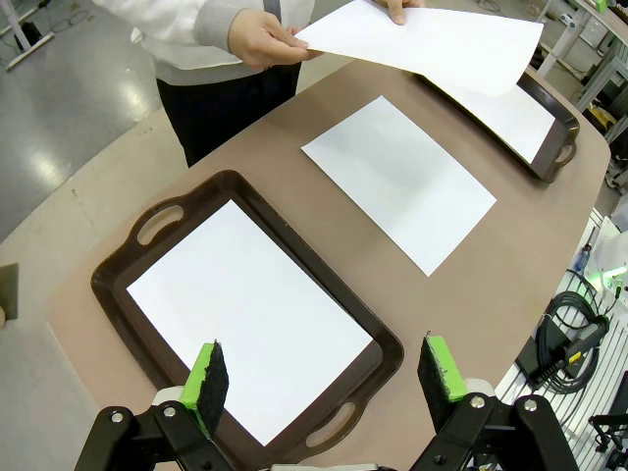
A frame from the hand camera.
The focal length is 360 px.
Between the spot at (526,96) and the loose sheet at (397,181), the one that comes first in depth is the loose sheet at (397,181).
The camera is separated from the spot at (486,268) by 533 mm.
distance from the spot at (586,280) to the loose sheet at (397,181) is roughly 564 mm
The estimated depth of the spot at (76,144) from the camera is 1582 mm.
